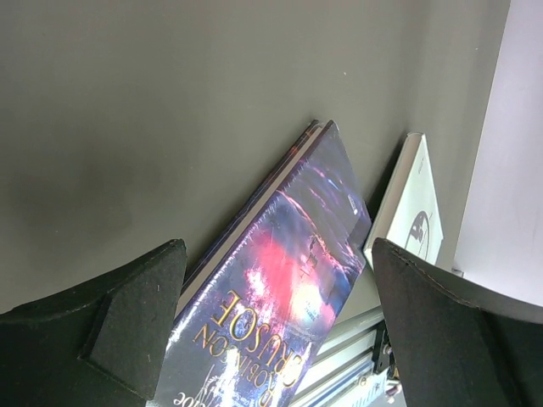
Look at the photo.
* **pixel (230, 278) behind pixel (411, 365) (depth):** 8.6 cm.
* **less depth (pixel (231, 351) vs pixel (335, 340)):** Pixel (231, 351).
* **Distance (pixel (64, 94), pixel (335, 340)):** 31.0 cm.
